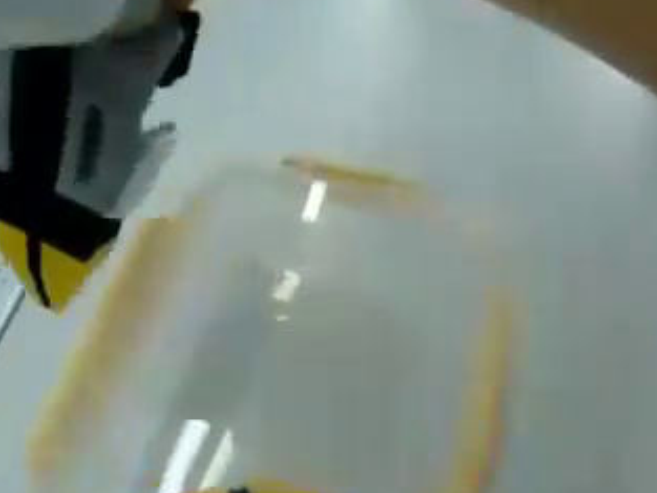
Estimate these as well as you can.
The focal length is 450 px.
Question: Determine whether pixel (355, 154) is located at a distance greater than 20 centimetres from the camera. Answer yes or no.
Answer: yes

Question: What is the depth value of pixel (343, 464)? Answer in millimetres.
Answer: 191 millimetres

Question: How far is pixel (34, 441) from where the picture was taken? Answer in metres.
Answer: 0.195 metres

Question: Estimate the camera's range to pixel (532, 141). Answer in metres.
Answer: 0.310 metres

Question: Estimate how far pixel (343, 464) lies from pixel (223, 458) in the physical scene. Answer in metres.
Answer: 0.059 metres

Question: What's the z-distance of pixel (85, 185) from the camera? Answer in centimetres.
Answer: 11.9 centimetres

